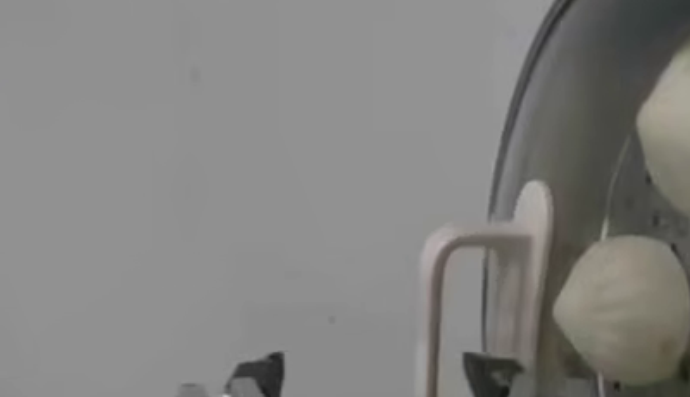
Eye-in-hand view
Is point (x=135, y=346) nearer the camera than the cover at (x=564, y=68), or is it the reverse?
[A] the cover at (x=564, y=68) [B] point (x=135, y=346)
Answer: A
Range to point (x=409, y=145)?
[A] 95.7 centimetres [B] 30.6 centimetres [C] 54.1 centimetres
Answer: C
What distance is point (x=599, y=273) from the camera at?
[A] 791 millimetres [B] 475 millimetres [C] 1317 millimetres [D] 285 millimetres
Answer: D
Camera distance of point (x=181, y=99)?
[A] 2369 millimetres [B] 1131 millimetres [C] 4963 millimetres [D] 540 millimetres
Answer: D
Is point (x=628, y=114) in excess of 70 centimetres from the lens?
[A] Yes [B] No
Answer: B
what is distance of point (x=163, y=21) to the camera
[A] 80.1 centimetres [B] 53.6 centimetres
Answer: B
